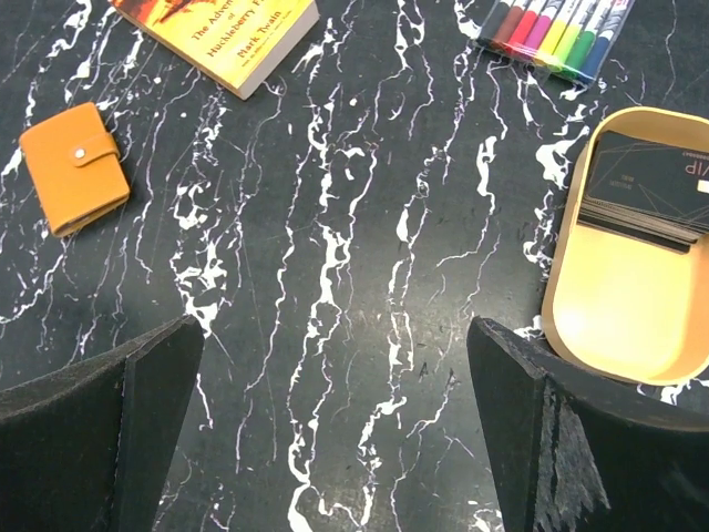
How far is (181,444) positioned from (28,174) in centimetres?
28.9

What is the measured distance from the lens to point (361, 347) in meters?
0.366

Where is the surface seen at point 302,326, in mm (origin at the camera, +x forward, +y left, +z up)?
(376, 40, -47)

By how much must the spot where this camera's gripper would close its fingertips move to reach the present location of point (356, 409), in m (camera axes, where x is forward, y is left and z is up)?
(0.207, -0.009, -0.087)

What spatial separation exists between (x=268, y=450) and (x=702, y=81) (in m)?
0.447

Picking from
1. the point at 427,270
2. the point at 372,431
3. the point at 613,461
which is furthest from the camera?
the point at 427,270

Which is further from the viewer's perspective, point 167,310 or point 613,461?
point 167,310

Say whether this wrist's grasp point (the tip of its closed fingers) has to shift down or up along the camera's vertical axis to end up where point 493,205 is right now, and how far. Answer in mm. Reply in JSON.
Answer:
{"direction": "up", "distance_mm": 67}

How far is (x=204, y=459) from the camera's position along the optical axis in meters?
0.361

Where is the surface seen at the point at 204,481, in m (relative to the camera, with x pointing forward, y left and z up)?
(0.357, 0.113, -0.162)

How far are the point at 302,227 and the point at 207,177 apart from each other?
0.099 m

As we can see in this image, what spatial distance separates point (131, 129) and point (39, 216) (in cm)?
11.4

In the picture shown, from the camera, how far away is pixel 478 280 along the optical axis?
0.367 metres

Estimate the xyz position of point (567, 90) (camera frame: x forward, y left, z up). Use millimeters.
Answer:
(394, -176, 145)

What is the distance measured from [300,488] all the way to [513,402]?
0.283 m

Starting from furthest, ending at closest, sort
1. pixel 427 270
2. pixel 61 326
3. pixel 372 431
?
pixel 61 326
pixel 427 270
pixel 372 431

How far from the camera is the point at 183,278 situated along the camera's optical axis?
398mm

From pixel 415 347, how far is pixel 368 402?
5.4cm

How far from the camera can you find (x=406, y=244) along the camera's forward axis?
14.99 inches

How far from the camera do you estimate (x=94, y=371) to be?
9.6 centimetres

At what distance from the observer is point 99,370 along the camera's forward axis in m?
0.096

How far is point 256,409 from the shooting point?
36.5cm

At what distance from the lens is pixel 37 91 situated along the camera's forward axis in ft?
1.525

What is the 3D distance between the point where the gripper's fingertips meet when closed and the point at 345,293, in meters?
0.229

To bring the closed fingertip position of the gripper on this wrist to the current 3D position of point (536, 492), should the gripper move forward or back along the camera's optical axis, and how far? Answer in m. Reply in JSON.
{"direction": "back", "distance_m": 0.054}

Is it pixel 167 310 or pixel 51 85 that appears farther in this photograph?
pixel 51 85

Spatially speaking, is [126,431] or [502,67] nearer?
[126,431]
